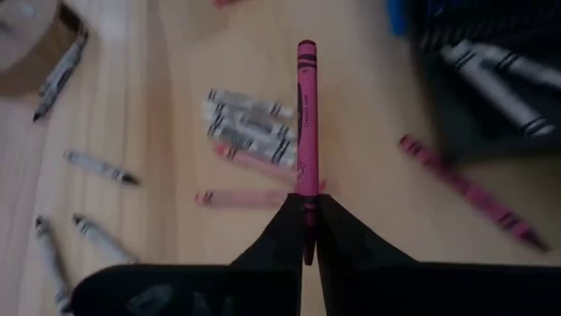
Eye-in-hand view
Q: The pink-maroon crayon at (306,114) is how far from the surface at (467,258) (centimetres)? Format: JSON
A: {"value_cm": 12.6}
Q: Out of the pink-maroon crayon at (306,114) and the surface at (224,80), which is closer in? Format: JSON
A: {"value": "pink-maroon crayon at (306,114)"}
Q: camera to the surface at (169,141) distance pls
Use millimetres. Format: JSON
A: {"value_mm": 238}
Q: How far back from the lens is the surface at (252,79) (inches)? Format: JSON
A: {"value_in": 9.5}
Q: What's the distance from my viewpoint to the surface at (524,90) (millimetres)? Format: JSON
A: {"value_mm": 177}
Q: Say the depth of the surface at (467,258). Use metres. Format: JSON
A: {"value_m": 0.153}
